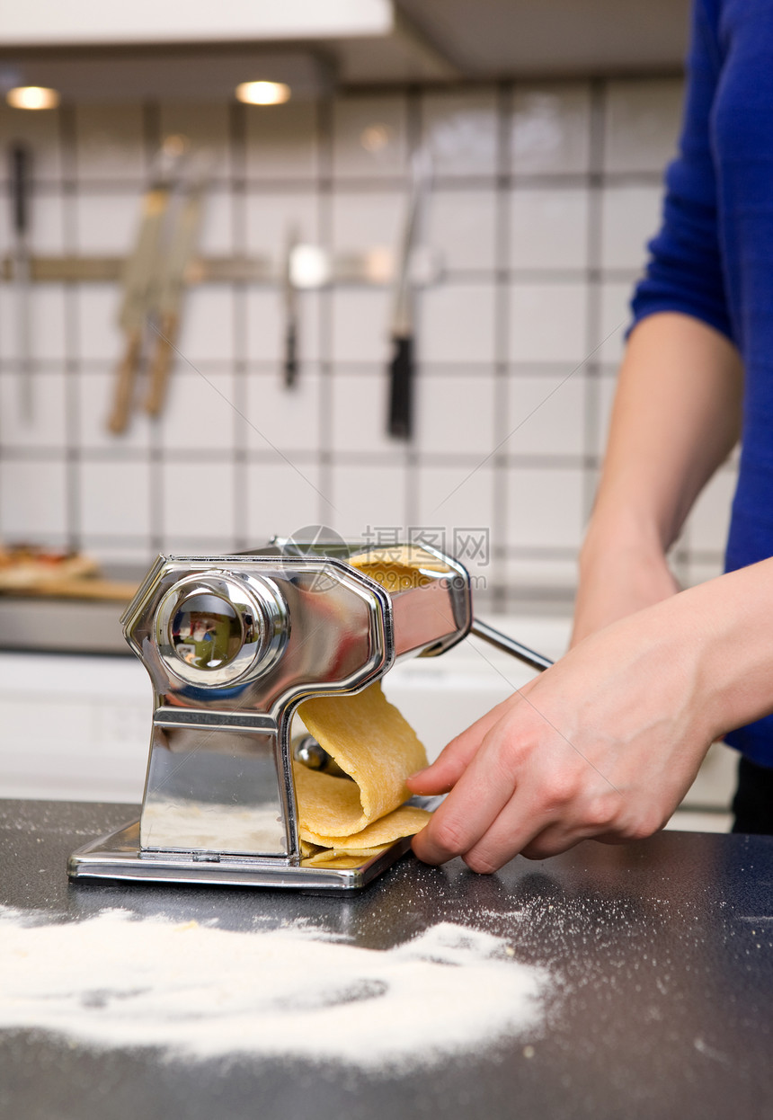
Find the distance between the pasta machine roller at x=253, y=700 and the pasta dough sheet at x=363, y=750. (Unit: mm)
approximately 67 mm
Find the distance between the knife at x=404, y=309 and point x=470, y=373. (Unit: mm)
approximately 104 mm
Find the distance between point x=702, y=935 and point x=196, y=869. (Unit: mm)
approximately 215 mm
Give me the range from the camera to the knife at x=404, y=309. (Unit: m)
approximately 1.827 m
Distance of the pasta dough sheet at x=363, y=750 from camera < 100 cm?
yes
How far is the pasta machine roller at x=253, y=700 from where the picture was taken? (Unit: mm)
approximately 702 mm
